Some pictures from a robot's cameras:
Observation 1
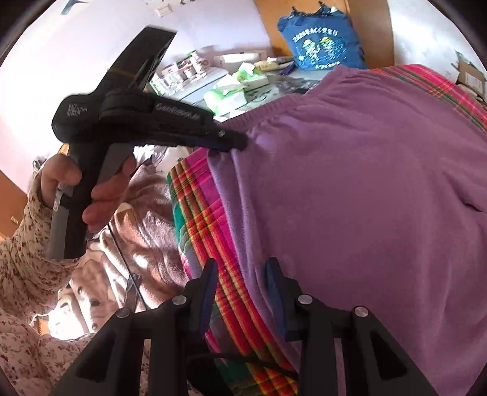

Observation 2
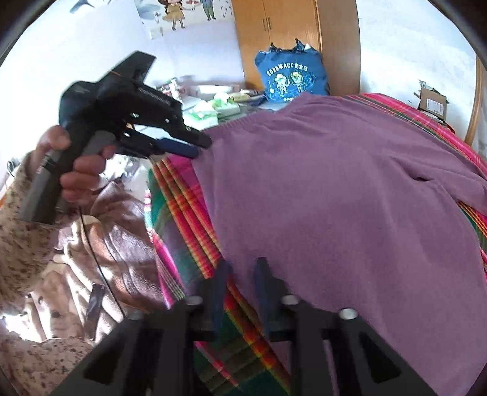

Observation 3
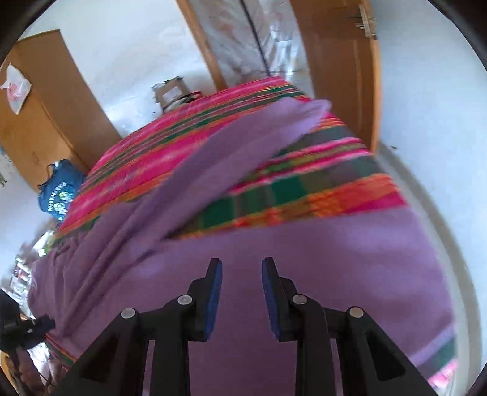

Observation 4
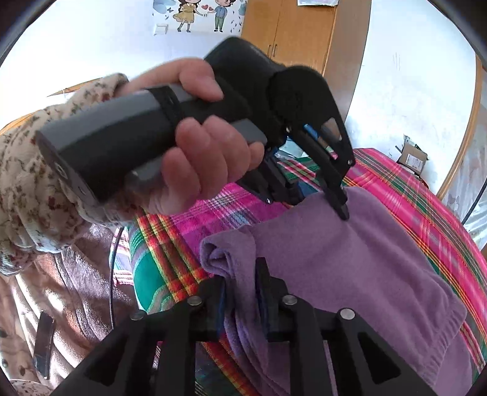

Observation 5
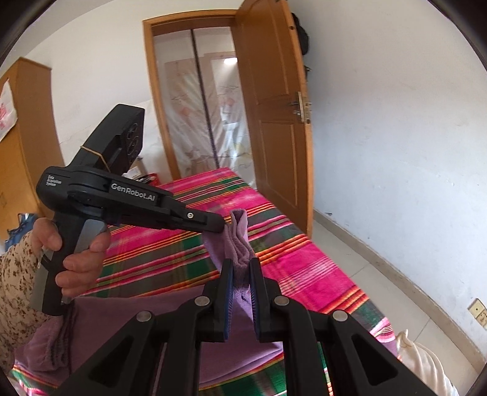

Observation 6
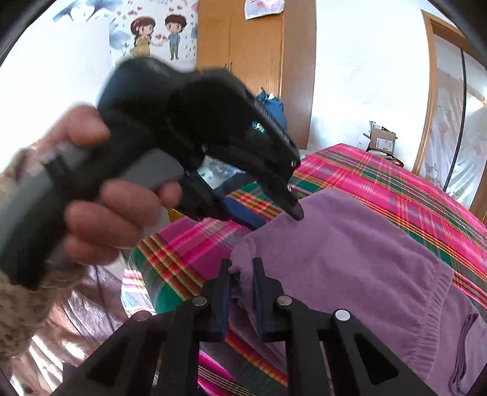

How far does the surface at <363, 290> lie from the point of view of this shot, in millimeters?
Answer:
120 mm.
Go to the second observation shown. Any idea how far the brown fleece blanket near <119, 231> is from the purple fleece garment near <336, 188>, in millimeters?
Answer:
617 mm.
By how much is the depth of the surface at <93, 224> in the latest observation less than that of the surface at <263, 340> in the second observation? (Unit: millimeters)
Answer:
37 mm.
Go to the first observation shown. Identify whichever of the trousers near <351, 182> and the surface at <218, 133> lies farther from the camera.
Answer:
The surface at <218, 133>.
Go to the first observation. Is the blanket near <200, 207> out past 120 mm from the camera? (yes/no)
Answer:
Yes.
